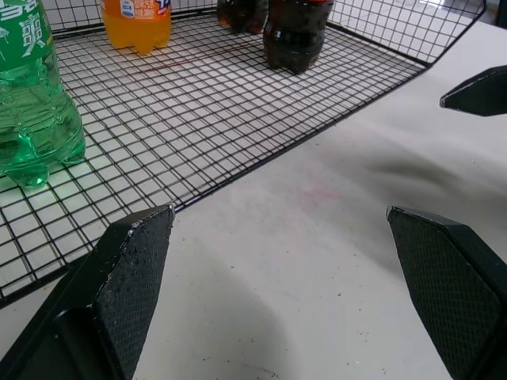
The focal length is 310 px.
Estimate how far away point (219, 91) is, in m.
0.27
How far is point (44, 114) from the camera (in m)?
0.16
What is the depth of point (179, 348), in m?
0.12
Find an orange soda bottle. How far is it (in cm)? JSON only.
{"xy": [138, 24], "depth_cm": 27.5}
